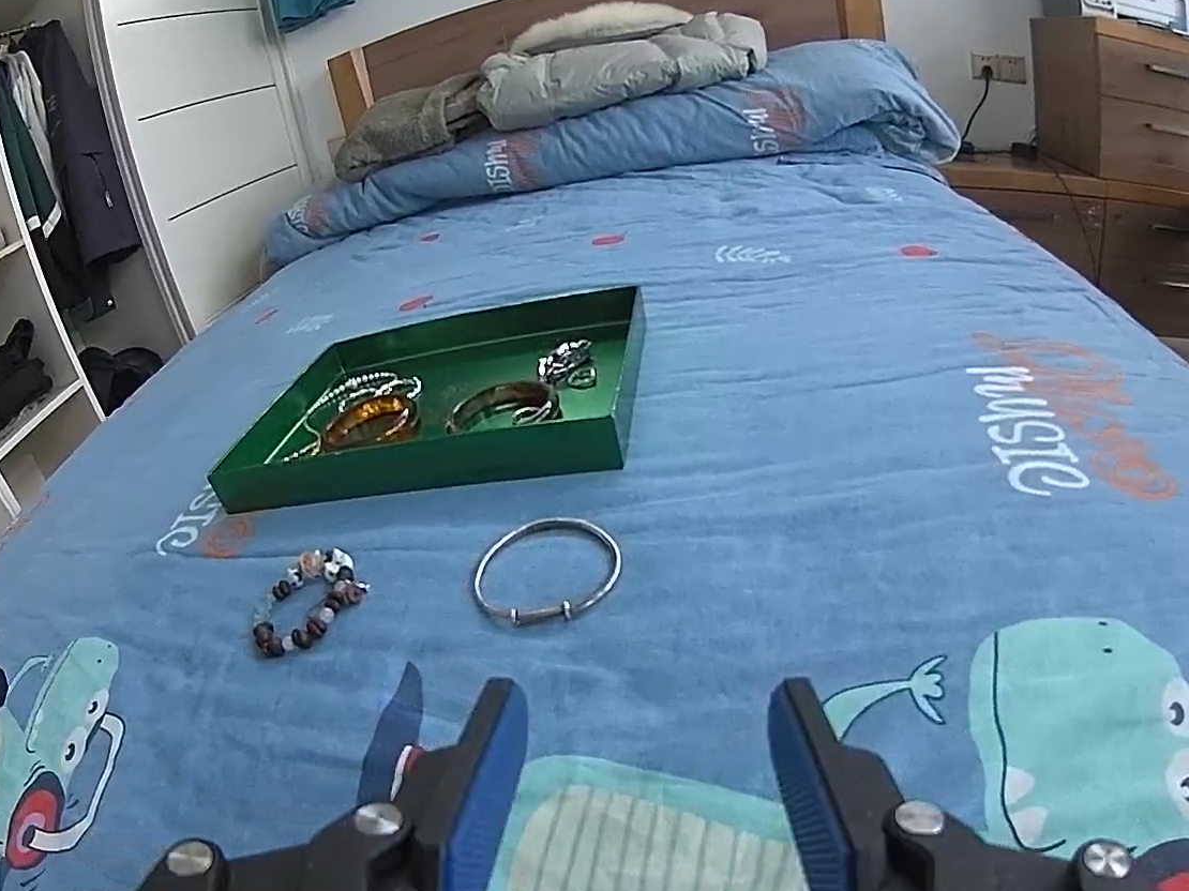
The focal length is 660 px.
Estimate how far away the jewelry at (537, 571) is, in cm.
32.1
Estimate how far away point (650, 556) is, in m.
0.305
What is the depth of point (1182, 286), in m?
1.234
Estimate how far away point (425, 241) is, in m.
1.025
